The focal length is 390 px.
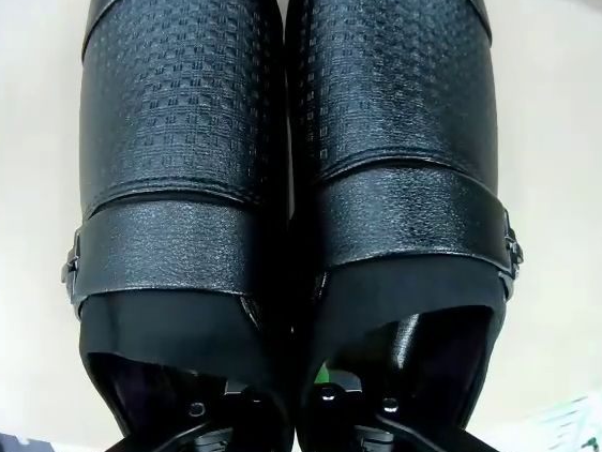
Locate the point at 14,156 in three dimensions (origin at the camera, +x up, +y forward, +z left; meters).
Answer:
(0.041, 0.175, 0.161)

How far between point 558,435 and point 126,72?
2.511ft

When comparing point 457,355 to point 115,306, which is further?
point 457,355

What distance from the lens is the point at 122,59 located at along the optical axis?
0.103 meters

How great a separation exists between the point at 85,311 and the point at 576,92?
0.910 feet

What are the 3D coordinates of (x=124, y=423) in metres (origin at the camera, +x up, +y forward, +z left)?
(-0.064, 0.107, 0.058)

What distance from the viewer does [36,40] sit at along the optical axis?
15.7 centimetres

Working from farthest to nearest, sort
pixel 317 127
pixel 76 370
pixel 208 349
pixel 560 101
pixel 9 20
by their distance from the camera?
pixel 76 370 → pixel 560 101 → pixel 9 20 → pixel 317 127 → pixel 208 349

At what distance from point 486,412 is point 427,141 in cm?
26.7

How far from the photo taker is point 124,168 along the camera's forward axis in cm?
10.2

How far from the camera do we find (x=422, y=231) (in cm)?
9.9

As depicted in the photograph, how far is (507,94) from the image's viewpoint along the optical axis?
19.0cm

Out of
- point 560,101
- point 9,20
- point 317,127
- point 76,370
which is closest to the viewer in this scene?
point 317,127

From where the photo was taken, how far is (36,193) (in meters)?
0.183

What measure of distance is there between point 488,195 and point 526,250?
14.6 cm

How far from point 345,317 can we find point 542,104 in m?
0.188

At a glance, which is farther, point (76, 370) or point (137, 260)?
point (76, 370)

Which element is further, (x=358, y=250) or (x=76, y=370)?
(x=76, y=370)

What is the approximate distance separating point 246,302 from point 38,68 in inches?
6.93

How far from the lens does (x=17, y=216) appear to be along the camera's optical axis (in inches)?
7.31

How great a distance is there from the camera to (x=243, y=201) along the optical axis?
0.345ft

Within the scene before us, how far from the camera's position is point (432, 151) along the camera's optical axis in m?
0.105

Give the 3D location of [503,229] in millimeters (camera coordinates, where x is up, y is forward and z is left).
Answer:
(-1, 111, -64)
